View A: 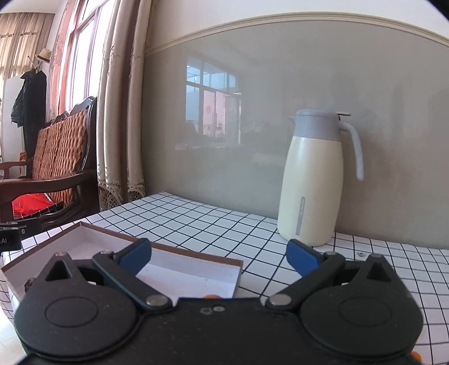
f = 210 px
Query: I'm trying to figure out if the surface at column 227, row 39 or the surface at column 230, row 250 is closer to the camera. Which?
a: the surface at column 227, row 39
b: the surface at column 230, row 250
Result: b
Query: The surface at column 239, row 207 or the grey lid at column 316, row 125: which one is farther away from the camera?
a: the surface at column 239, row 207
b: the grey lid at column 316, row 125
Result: a
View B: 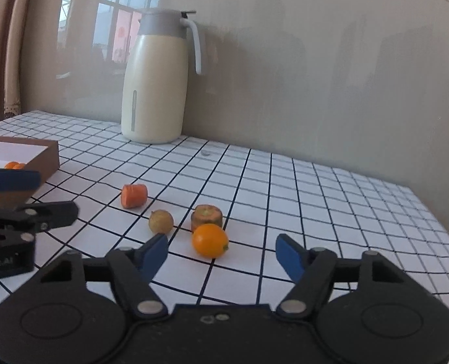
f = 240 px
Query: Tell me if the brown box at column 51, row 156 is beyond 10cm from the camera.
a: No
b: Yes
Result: b
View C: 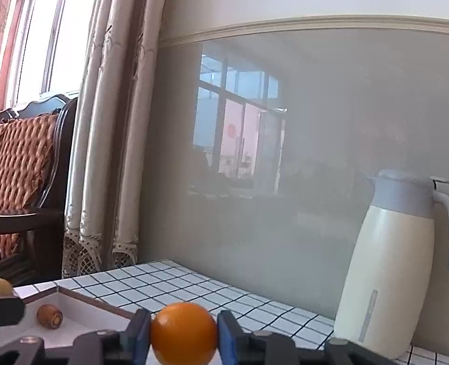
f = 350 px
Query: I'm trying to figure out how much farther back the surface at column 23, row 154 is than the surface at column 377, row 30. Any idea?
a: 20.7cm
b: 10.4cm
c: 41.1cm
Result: c
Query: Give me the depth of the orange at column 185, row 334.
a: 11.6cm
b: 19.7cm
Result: a
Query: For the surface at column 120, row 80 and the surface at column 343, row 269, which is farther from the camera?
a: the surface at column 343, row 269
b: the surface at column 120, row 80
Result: b
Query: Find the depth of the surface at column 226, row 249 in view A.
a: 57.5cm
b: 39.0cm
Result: b
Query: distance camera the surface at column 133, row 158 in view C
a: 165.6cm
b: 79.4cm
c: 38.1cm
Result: b
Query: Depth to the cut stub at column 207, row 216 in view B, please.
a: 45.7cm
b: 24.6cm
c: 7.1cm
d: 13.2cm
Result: b
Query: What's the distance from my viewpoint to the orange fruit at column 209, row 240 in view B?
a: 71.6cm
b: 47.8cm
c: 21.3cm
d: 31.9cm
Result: c
